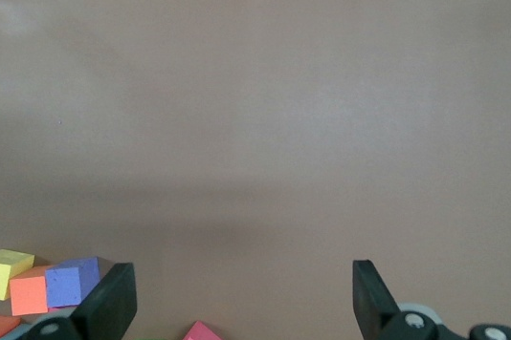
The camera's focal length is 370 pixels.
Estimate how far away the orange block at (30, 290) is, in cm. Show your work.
True span ≈ 6.9 cm
Edge pixels: (30, 269), (30, 313)
Span in the image = 313 - 269 = 44 px
Distance from the camera = focal length * true span / span in the image = 370 * 6.9 / 44 = 58.0 cm
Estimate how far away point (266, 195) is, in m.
0.652
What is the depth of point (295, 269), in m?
0.645
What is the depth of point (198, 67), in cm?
66.8
